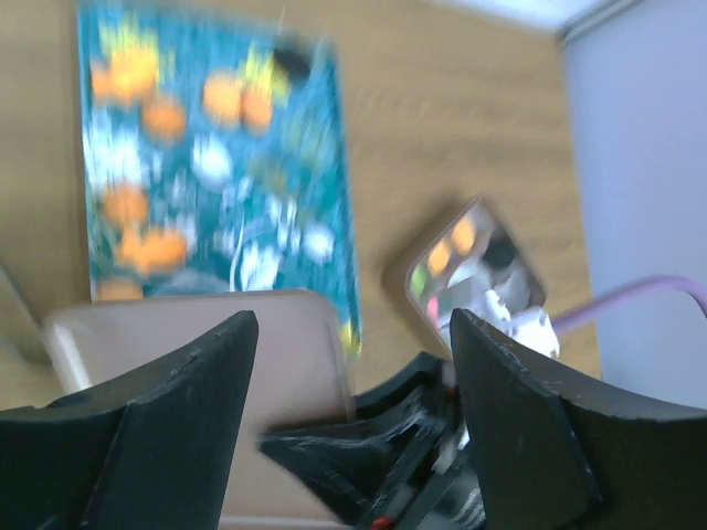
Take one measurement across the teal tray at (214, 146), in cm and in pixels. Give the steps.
True span ≈ 26.6 cm
Opposite edges: (85, 187), (345, 173)
Span in pixels = √((345 − 85)² + (187 − 173)²) = 260 px
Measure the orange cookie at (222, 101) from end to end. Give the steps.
True span ≈ 5.6 cm
Opposite edges: (220, 123), (225, 71)
Span in pixels = √((225 − 220)² + (123 − 71)²) = 52 px
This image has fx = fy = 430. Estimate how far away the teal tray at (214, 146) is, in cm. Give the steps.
Depth = focal length × true span ÷ span in pixels = 430 × 26.6 ÷ 260 = 44.0 cm
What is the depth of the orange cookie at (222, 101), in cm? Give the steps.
Depth = focal length × true span ÷ span in pixels = 430 × 5.6 ÷ 52 = 46.3 cm
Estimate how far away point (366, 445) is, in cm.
23.5
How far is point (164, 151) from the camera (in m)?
0.42
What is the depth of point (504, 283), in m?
0.61
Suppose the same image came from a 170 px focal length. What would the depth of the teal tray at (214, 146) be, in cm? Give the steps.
Depth = focal length × true span ÷ span in pixels = 170 × 26.6 ÷ 260 = 17.4 cm
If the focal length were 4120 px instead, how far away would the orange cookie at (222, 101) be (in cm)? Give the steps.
Depth = focal length × true span ÷ span in pixels = 4120 × 5.6 ÷ 52 = 443.7 cm
